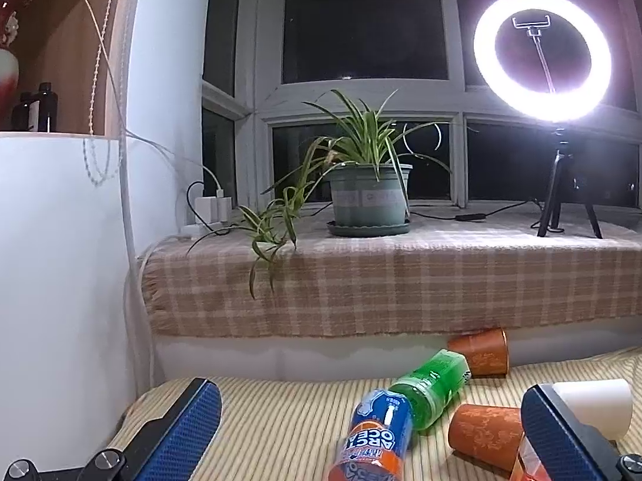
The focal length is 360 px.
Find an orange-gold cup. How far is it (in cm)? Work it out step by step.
Location: (485, 354)
Opposite edges: (475, 333), (483, 377)
Apparent size = √((483 - 475)² + (377 - 333)²) = 45 px
True size ≈ 6.5 cm
Depth = focal length · true size / apparent size = 360 · 6.5 / 45 = 52.0 cm
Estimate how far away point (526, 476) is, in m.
0.208
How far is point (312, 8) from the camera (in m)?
1.051
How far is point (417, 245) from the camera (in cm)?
50.8
